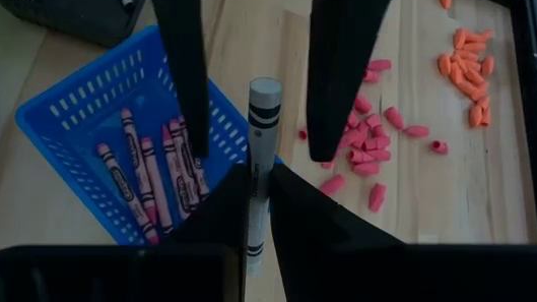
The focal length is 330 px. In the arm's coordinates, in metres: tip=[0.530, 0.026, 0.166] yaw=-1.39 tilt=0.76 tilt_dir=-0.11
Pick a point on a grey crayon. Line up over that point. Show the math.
Grey crayon: pixel (263, 124)
Going straight down, the gripper lands at: (260, 176)
Gap right in the picture ≈ -0.007 m
Gap up in the picture ≈ 0.009 m
Picture right, in the arm's axes = (cos(yaw), sin(yaw)) = (cos(-1.39), sin(-1.39)) = (0.180, -0.984)
Picture up, in the arm's axes = (-sin(yaw), cos(yaw)) = (0.984, 0.180)
Move = gap right × picture right + gap up × picture up = -0.007 × (0.180, -0.984) + 0.009 × (0.984, 0.180) = (0.008, 0.009) m
Target = tip + move = (0.530, 0.026) + (0.008, 0.009) = (0.538, 0.035) m
Distance to move = √(0.008² + 0.009²) = 0.012 m
Lined up already (within 0.02 m)? 0.012 < 0.02, so yes
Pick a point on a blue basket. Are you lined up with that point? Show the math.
Blue basket: pixel (64, 113)
Going straight down, the gripper lands at: (260, 176)
Gap right in the picture ≈ -0.093 m
Gap up in the picture ≈ 0.064 m
Picture right, in the arm's axes = (cos(yaw), sin(yaw)) = (cos(-1.39), sin(-1.39)) = (0.180, -0.984)
Picture up, in the arm's axes = (-sin(yaw), cos(yaw)) = (0.984, 0.180)
Move = gap right × picture right + gap up × picture up = -0.093 × (0.180, -0.984) + 0.064 × (0.984, 0.180) = (0.046, 0.103) m
Target = tip + move = (0.530, 0.026) + (0.046, 0.103) = (0.576, 0.129) m
Distance to move = √(0.046² + 0.103²) = 0.113 m
Lined up (within 0.02 m)? 0.113 ≥ 0.02, so no
